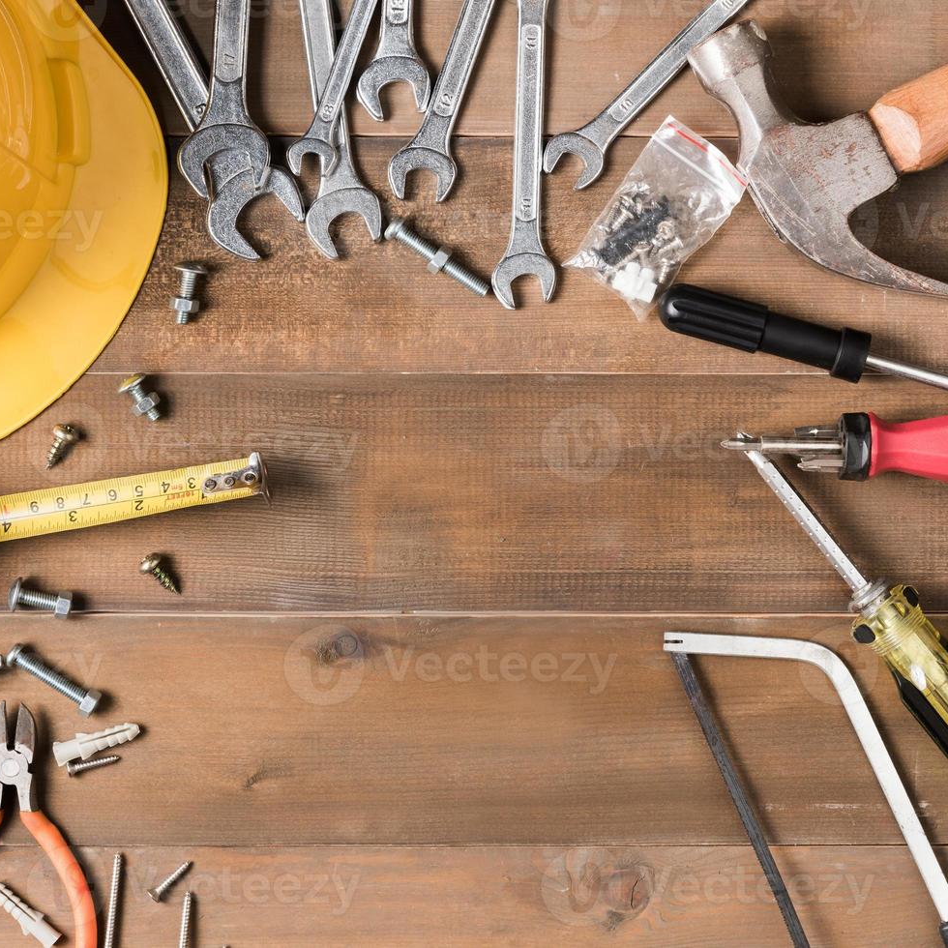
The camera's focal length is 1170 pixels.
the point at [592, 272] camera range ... 423 mm
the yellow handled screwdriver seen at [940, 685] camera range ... 397 mm
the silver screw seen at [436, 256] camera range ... 416 mm
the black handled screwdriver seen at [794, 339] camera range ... 405 mm
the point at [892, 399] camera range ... 424 mm
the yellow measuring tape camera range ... 408 mm
